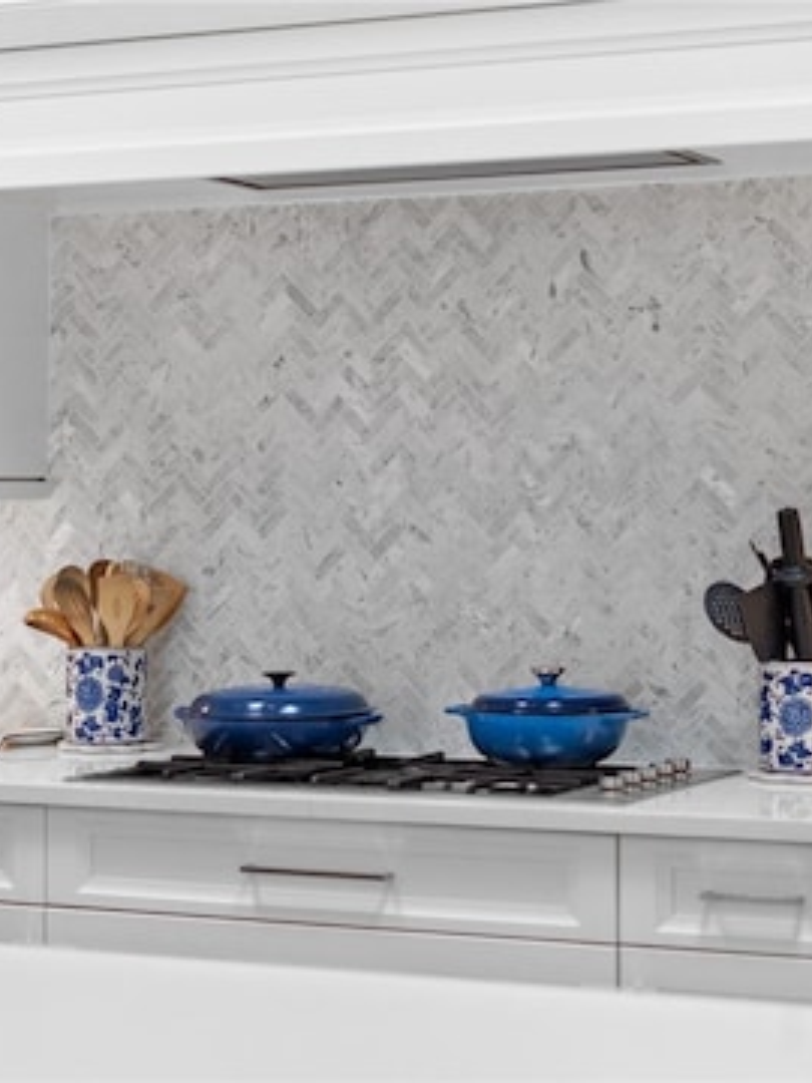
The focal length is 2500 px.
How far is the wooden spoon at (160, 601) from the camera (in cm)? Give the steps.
Edge pixels: (172, 574), (141, 642)
Actual span across the line of sight: about 12.5 cm
Span in pixels = sqrt((172 - 141)^2 + (642 - 574)^2) = 75 px
Depth = focal length * actual span / span in pixels = 2500 * 12.5 / 75 = 416.7 cm
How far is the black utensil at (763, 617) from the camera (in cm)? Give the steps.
Edge pixels: (759, 585), (770, 661)
Actual span across the line of sight: about 11.3 cm
Span in pixels = sqrt((770 - 759)^2 + (661 - 585)^2) = 77 px
Depth = focal length * actual span / span in pixels = 2500 * 11.3 / 77 = 366.9 cm
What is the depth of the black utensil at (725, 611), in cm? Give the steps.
Edge pixels: (726, 580), (731, 641)
Actual span across the line of sight: about 8.9 cm
Span in pixels = sqrt((731 - 726)^2 + (641 - 580)^2) = 61 px
Depth = focal length * actual span / span in pixels = 2500 * 8.9 / 61 = 364.8 cm
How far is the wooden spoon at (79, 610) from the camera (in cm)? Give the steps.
Edge pixels: (68, 565), (83, 646)
Actual span across the line of sight: about 13.6 cm
Span in pixels = sqrt((83 - 68)^2 + (646 - 565)^2) = 82 px
Depth = focal length * actual span / span in pixels = 2500 * 13.6 / 82 = 414.6 cm
